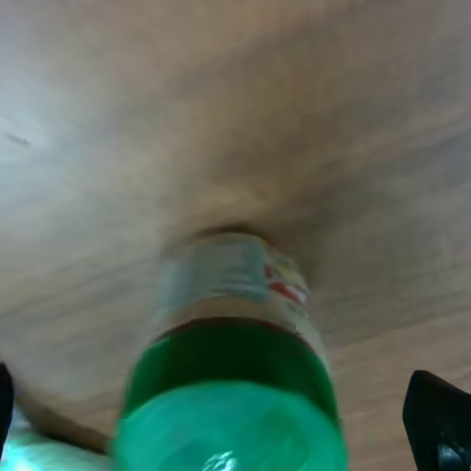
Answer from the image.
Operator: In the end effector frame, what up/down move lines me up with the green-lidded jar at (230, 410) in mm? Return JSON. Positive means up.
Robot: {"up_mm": -11}
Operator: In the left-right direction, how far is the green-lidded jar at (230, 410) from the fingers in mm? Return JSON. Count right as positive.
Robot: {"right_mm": 6}
